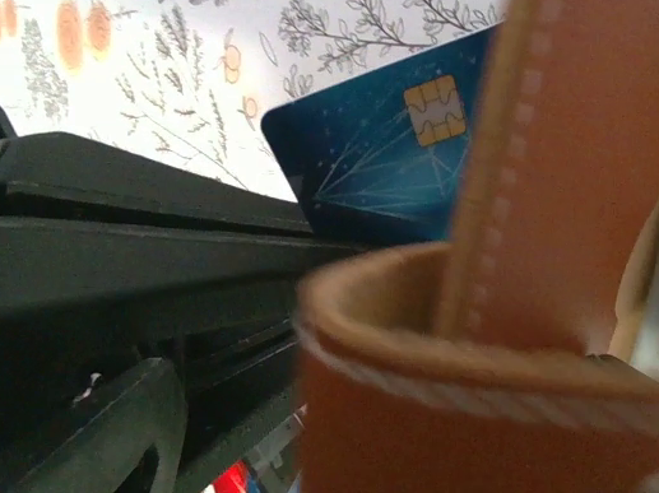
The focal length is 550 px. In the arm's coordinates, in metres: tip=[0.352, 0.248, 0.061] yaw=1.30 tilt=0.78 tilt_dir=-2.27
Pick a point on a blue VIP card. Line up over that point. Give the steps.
Blue VIP card: pixel (369, 139)
Where the gripper would land: (516, 314)
Offset right in the image: about -0.002 m
Offset up in the image: about 0.043 m
Image right, in the arm's axes = (cos(yaw), sin(yaw)) = (cos(1.30), sin(1.30)) = (0.267, 0.964)
Image up, in the arm's axes = (-sin(yaw), cos(yaw)) = (-0.964, 0.267)
Move = offset right * image right + offset up * image up = -0.002 * (0.267, 0.964) + 0.043 * (-0.964, 0.267) = (-0.042, 0.010) m
Goal = tip + move = (0.352, 0.248) + (-0.042, 0.010) = (0.310, 0.258) m
Distance to move = sqrt((-0.042)^2 + 0.010^2) = 0.043 m
Already lined up (within 0.02 m)? 0.043 >= 0.02, so no
